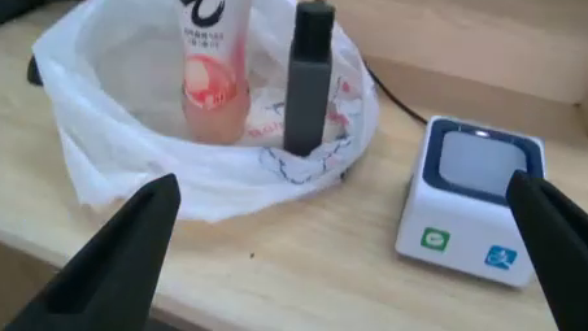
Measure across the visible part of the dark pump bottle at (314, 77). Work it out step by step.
Physical span ≈ 3.4 cm
Edges: (287, 75), (330, 79)
Apparent span = √((330 - 287)² + (79 - 75)²) = 43 px
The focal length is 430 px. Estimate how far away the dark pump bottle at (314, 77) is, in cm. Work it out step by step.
Depth = focal length · physical span / apparent span = 430 · 3.4 / 43 = 34.0 cm
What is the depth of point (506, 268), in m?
0.297
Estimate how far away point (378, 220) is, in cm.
34.8
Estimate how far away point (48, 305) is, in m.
0.075
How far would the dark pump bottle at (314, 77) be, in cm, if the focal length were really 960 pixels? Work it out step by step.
Depth = focal length · physical span / apparent span = 960 · 3.4 / 43 = 75.9 cm
